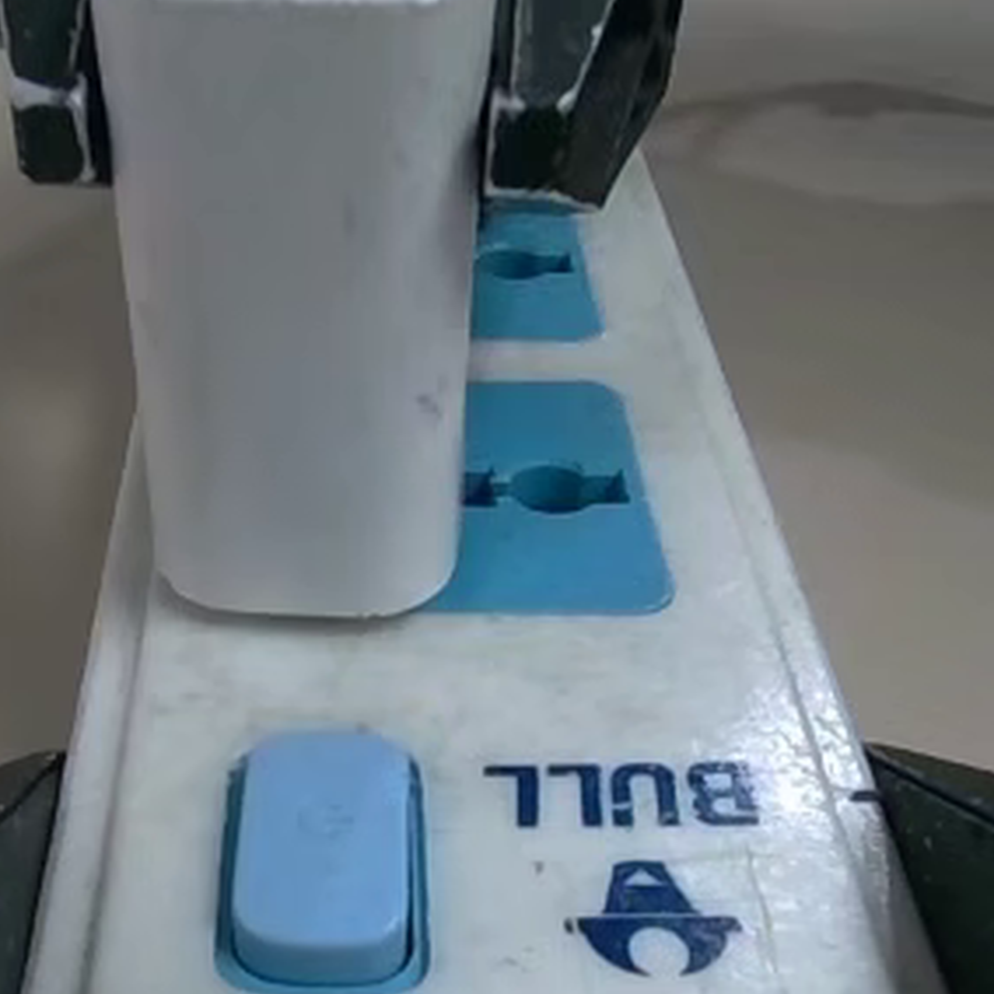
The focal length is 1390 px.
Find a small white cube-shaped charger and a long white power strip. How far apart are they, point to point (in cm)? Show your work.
Small white cube-shaped charger: pixel (285, 222), depth ≈ 7.9 cm
Long white power strip: pixel (502, 908), depth ≈ 8.9 cm
Offset across the image ≈ 4.3 cm
Depth offset = 8.9 - 7.9 = 1.0 cm
Distance = √(offset across the image² + depth offset²) = √(4.3² + 1.0²) = 4.4 cm
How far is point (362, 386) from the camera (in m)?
0.087
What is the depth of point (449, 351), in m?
0.090
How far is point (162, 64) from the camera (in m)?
0.072
